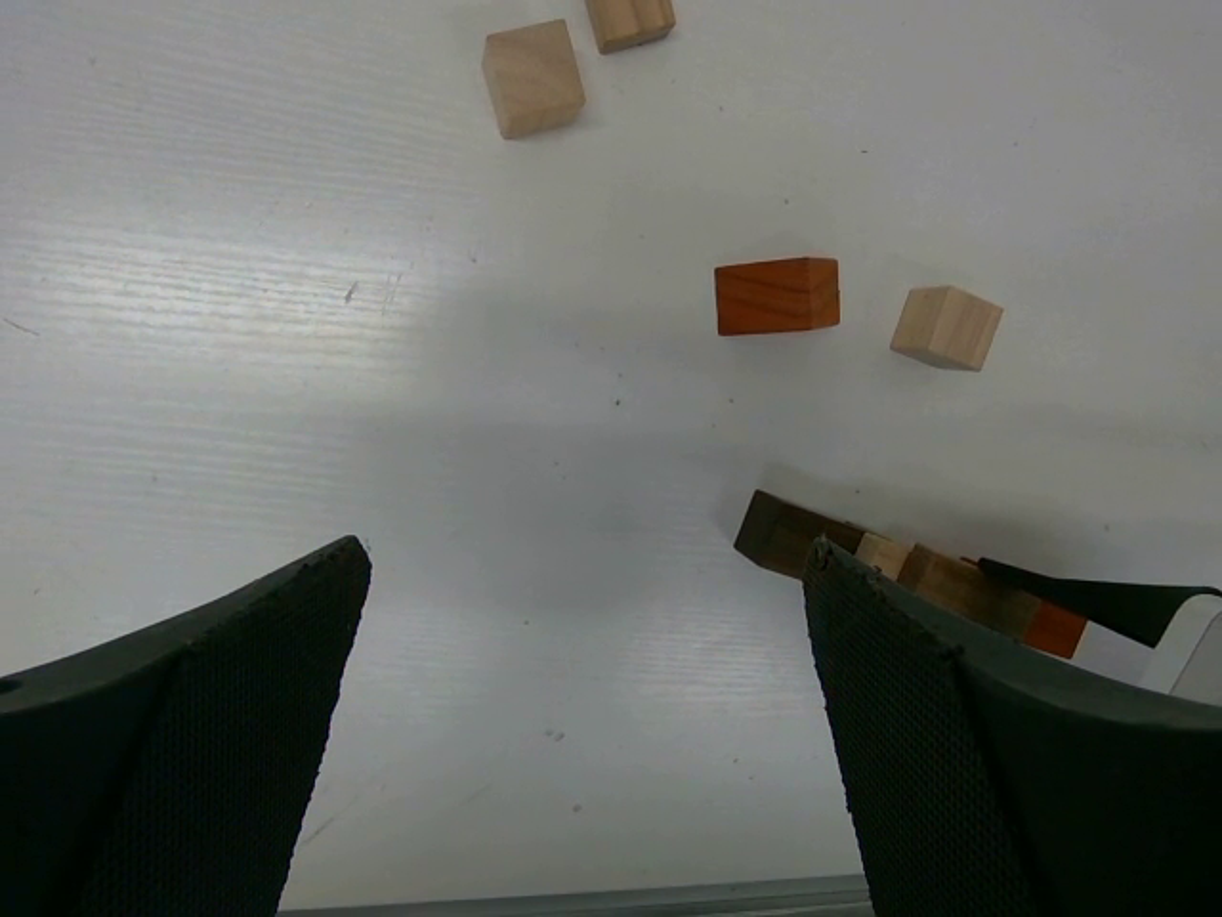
Suppose each object is pasted where the other one was. Is the brown block @ x=531, y=75 now to the right or left of the cube @ x=766, y=297? Right
Which appears later when sweeping across the photo from right to left, the cube @ x=766, y=297 or the brown block @ x=531, y=75? The brown block
